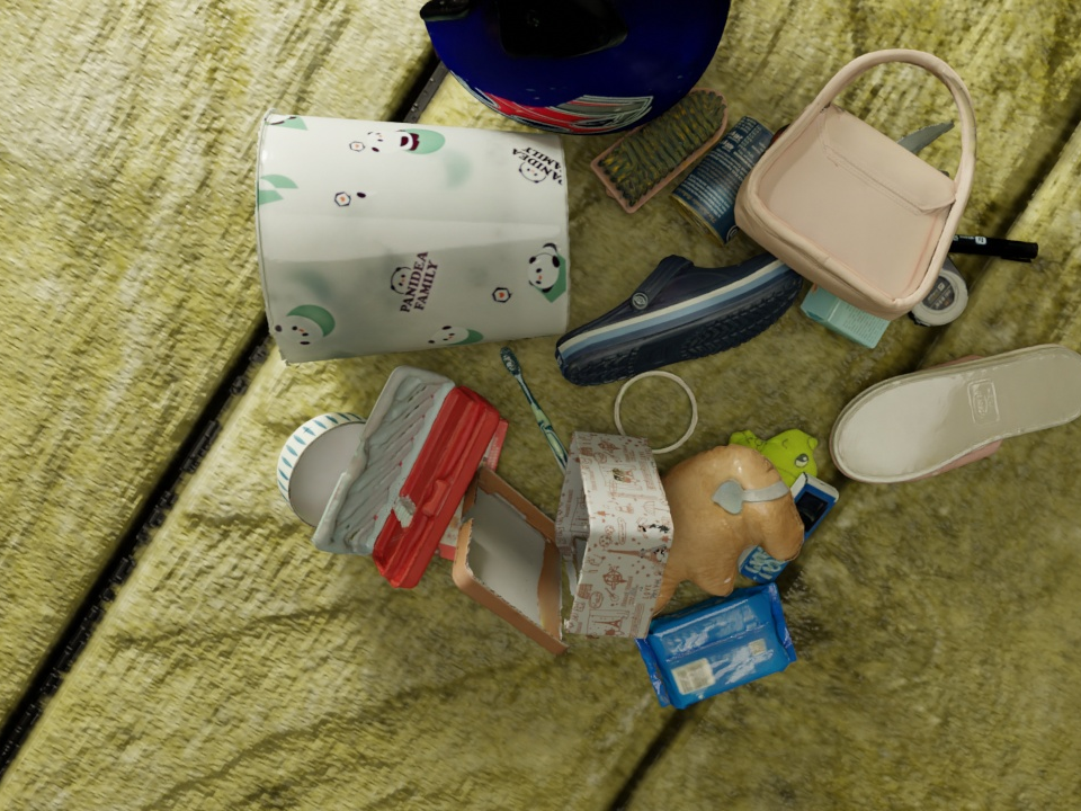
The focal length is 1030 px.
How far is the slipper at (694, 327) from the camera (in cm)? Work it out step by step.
Edge pixels: (555, 349), (802, 281)
True span parallel to the image plane ≈ 25.3 cm
Span in the image = √((802 − 555)² + (349 − 281)²) = 256 px
Depth = focal length × true span ÷ span in the image = 1030 × 25.3 ÷ 256 = 101.8 cm
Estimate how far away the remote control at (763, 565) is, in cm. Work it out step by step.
Edge pixels: (823, 481), (750, 581)
True span parallel to the image plane ≈ 12.6 cm
Span in the image = √((823 − 750)² + (581 − 481)²) = 124 px
Depth = focal length × true span ÷ span in the image = 1030 × 12.6 ÷ 124 = 104.7 cm
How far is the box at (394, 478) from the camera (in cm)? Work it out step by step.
Edge pixels: (474, 391), (381, 575)
True span parallel to the image plane ≈ 19.6 cm
Span in the image = √((474 − 381)² + (575 − 391)²) = 206 px
Depth = focal length × true span ÷ span in the image = 1030 × 19.6 ÷ 206 = 98.0 cm
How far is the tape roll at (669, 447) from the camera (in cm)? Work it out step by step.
Edge pixels: (613, 412), (698, 412)
True span parallel to the image plane ≈ 8.8 cm
Span in the image = 698 − 613 = 85 px
Depth = focal length × true span ÷ span in the image = 1030 × 8.8 ÷ 85 = 106.6 cm
